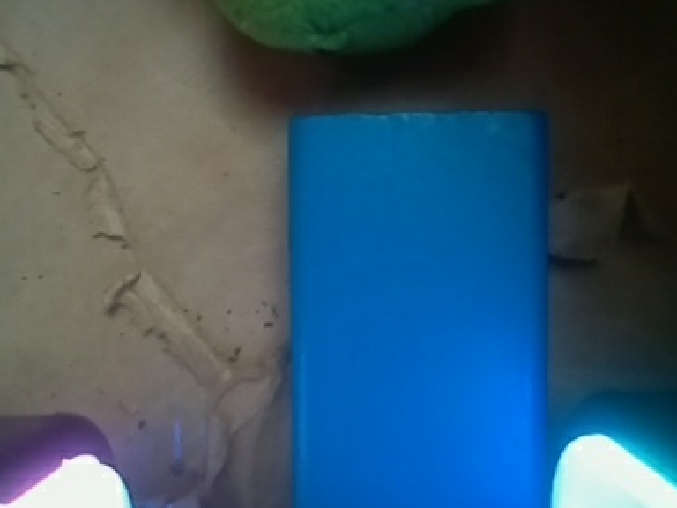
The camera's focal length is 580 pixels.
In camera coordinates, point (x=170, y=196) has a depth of 9 centimeters.
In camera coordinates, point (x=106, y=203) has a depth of 9 centimeters.
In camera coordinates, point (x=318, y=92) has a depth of 9 centimeters.
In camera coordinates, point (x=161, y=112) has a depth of 9 centimeters.
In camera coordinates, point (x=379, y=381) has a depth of 7 centimeters.
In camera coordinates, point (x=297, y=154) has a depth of 7 centimeters.
